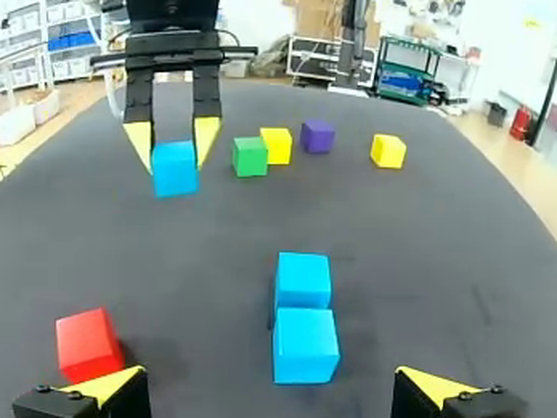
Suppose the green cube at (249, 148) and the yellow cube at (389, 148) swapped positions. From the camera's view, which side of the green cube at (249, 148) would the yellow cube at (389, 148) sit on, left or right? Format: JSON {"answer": "left"}
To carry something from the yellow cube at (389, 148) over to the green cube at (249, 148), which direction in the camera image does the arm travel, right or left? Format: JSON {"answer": "left"}
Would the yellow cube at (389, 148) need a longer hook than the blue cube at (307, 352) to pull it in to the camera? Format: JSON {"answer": "yes"}
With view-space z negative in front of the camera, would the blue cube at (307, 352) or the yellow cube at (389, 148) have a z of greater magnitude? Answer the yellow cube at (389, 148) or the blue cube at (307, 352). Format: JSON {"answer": "the yellow cube"}
